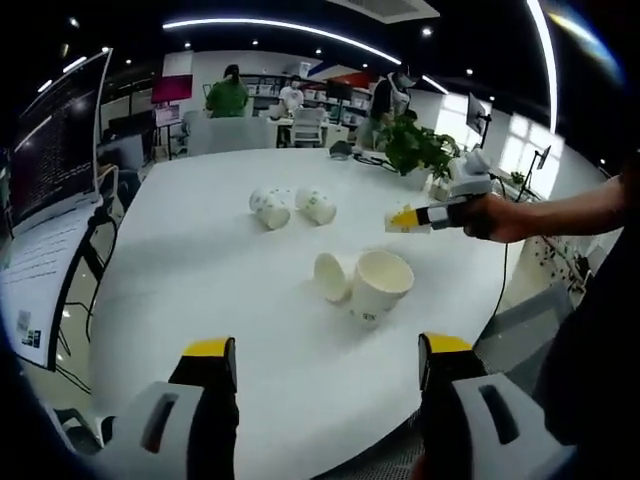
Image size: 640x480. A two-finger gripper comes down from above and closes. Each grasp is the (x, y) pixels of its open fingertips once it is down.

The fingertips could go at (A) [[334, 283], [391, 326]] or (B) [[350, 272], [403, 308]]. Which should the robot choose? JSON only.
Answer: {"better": "B", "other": "slips"}

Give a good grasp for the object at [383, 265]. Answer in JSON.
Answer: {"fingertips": [[346, 276], [406, 303]]}

